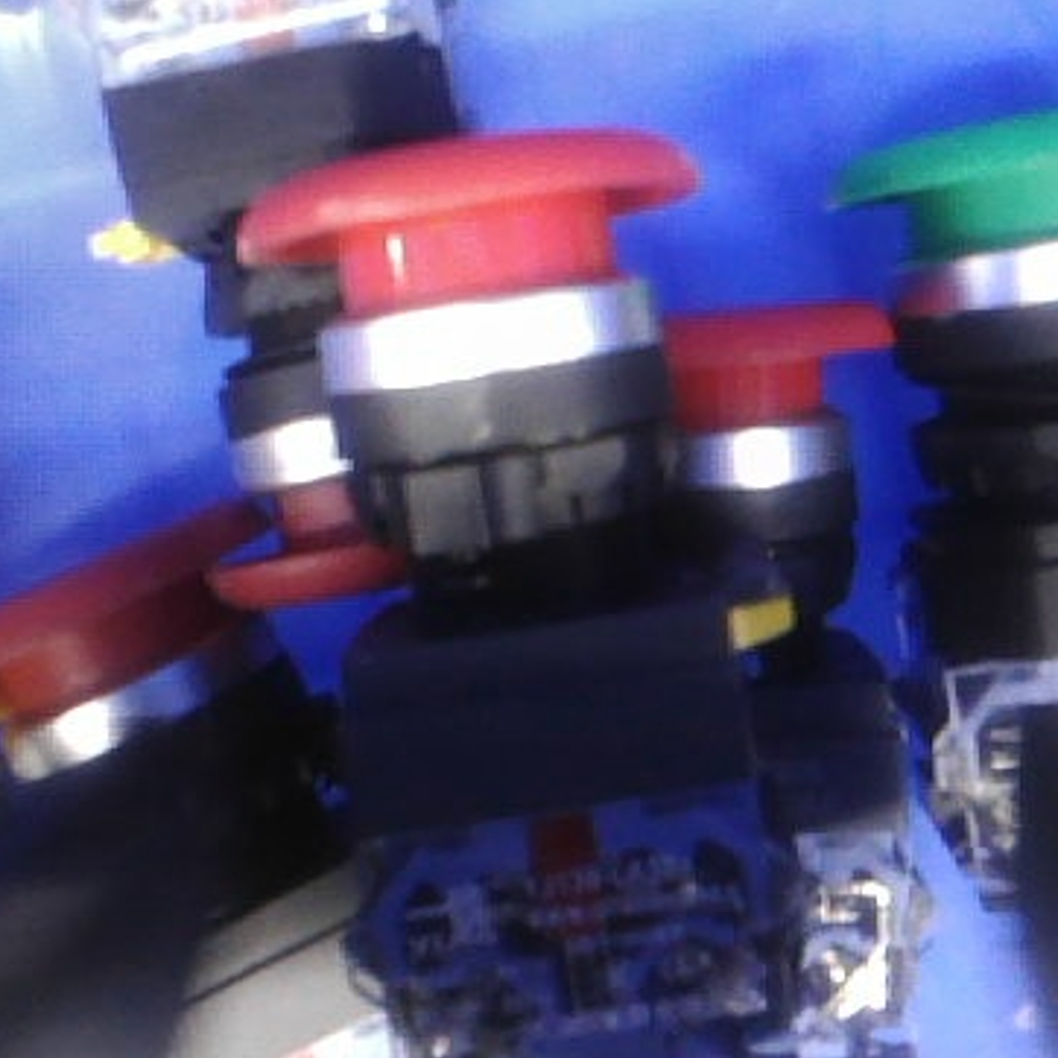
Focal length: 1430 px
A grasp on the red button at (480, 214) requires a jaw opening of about 0.012 metres.
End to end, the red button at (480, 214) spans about 0.038 metres.
